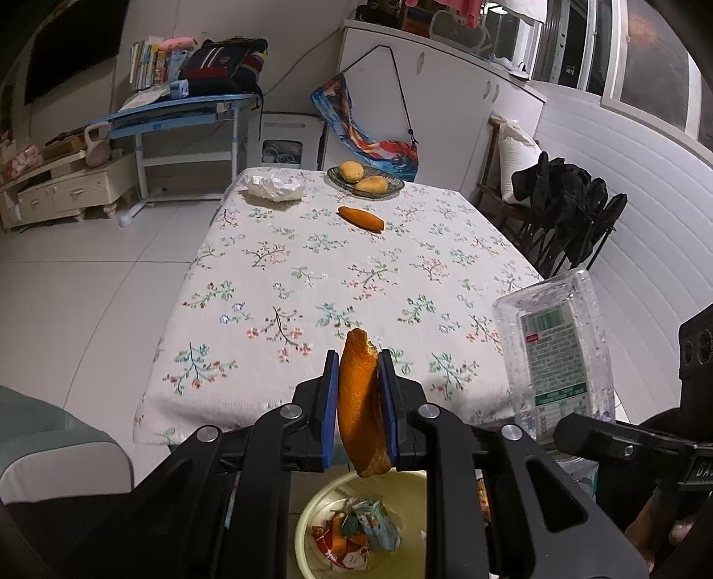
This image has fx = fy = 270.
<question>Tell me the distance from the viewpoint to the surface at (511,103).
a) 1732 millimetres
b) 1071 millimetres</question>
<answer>b)</answer>
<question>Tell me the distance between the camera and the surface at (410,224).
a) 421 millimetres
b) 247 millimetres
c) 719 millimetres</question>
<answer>a)</answer>
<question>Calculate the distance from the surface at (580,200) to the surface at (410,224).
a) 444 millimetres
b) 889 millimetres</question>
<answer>b)</answer>
